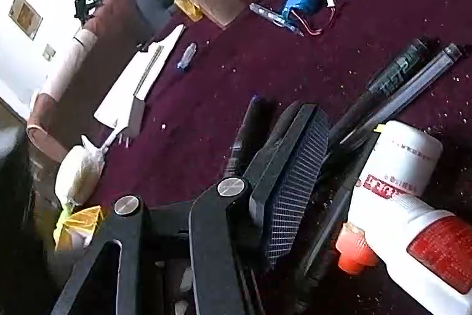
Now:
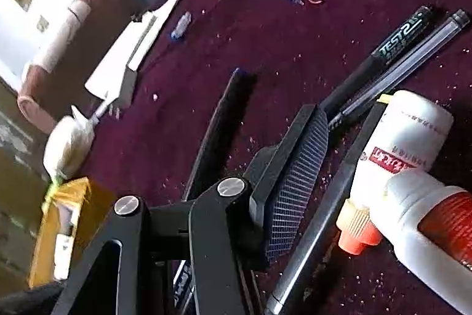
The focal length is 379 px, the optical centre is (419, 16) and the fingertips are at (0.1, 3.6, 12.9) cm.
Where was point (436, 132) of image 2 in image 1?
[426, 160]
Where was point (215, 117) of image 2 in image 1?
[221, 149]
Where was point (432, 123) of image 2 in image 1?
[420, 151]
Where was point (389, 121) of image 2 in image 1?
[382, 150]
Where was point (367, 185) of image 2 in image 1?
[362, 210]
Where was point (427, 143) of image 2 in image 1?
[417, 170]
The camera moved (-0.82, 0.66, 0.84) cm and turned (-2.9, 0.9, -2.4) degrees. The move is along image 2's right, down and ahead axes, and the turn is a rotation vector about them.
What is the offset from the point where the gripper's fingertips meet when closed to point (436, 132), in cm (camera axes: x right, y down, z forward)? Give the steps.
In image 1: (426, 160)
Lens distortion: small
Corrected for the turn = (426, 160) rotated by (2.9, -0.9, 2.4) degrees = (414, 138)
Disparity in x = 414 − 436 = -22 px
Pixels from centre = 414 − 419 = -5 px
Depth = (focal length × move right − pixels from centre × move ahead) / disparity = (379 × (-0.82) − (-5) × 0.84) / (-22) = (-310.78 − (-4.2)) / (-22) = -306.58 / (-22) = 13.9 cm
Right of the camera = (x − centre x) × depth / focal length = (436 − 419) × 13.9 / 379 = 0.6 cm
Down from the camera = (y − centre y) × depth / focal length = (132 − 16) × 13.9 / 379 = 4.3 cm
From the fingertips = (right, down, depth) − fingertips = (0.6, 4.3, 13.9) − (0.1, 3.6, 12.9) = (0.5, 0.7, 1.0) cm
If I closed now, would that point be between the fingertips? maybe
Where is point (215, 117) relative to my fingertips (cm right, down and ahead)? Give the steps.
In image 1: (221, 149)
Lens distortion: too large to triangulate
Depth by eye ≈ 24.2 cm
Right of the camera ≈ -14.9 cm
Down from the camera ≈ 7.4 cm
From the fingertips = (right, down, depth) − fingertips = (-14.9, 7.4, 24.2) − (0.1, 3.6, 12.9) = (-15.0, 3.8, 11.3) cm
If I closed now, would that point be between the fingertips? no
